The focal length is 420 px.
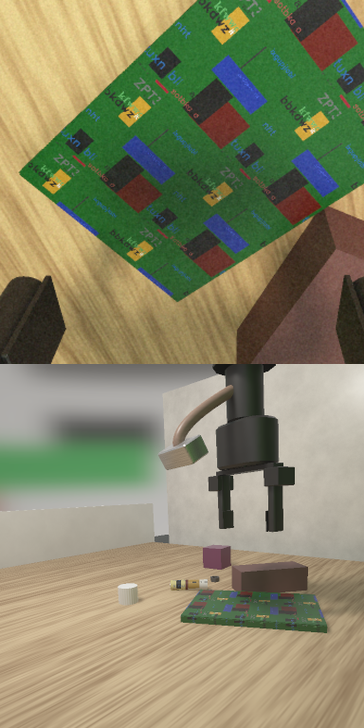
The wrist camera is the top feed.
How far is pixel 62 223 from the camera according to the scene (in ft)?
0.852

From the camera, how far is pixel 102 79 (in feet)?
0.694

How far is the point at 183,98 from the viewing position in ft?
0.660

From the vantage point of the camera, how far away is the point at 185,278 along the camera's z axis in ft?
0.849

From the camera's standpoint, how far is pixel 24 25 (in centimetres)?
20.3

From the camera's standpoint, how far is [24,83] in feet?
0.715

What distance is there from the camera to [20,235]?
268 millimetres

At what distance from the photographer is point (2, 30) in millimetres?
206

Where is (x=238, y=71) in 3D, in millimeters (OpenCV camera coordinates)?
(26, -50, 191)

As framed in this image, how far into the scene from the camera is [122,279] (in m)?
0.278
